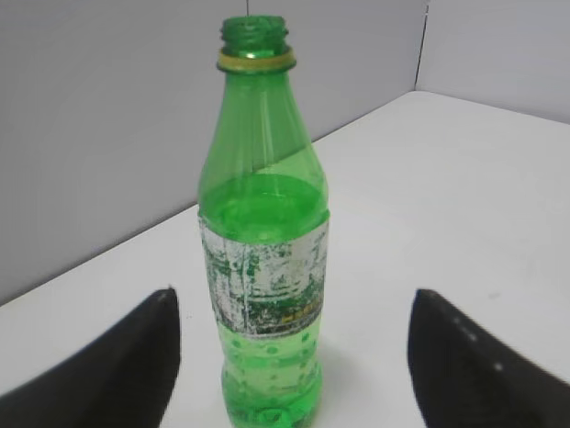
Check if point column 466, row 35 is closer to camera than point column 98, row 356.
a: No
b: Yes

a

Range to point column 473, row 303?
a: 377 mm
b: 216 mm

a

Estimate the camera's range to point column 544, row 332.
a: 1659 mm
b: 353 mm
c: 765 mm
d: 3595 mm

b

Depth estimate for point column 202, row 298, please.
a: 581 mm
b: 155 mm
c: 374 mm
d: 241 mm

c

